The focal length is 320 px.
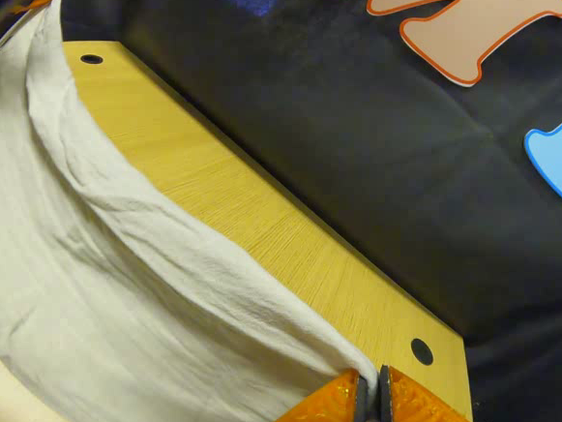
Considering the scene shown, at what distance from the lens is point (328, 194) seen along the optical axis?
0.49 meters

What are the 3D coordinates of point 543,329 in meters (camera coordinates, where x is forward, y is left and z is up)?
(0.479, -0.598, -0.315)

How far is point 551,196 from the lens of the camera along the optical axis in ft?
1.12

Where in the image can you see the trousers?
[78,273]

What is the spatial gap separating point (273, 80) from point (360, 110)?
14.3 cm

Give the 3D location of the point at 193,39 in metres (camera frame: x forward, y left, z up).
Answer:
(0.440, 0.173, 0.327)

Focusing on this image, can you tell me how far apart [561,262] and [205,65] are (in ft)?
2.46

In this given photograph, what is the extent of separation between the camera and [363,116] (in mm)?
401

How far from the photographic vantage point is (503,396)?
0.50 metres

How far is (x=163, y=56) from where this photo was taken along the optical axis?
48.0cm

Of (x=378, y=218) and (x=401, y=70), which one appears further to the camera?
(x=378, y=218)

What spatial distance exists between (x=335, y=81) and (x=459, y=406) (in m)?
0.62

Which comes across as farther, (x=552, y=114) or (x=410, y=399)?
(x=552, y=114)

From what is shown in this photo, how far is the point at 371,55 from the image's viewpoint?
1.154ft

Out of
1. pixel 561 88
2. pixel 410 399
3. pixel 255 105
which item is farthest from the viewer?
pixel 255 105

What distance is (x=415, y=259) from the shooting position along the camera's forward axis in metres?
0.49

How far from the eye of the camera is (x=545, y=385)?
0.42 metres

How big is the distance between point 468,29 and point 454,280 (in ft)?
1.57
